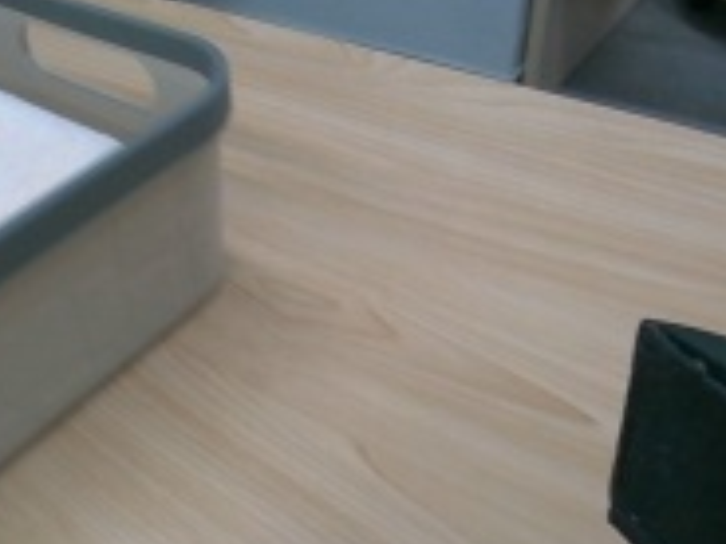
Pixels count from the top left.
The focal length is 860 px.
Please estimate how far the spot at pixel (140, 72) lies from the spot at pixel (270, 463). (Unit: cm) Digits only. Answer: 20.1
I'm trying to tell which is farther from the camera, the spot at pixel (637, 203) or the spot at pixel (617, 9). Answer: spot at pixel (617, 9)
distance from camera to the spot at pixel (503, 203), in cm? Digits only. Answer: 37.6
is the spot at pixel (65, 139) closer than 50 cm to the camera Answer: Yes
What's the distance to the spot at pixel (270, 463) from the camera position, in cm? Digits only. Answer: 26.9
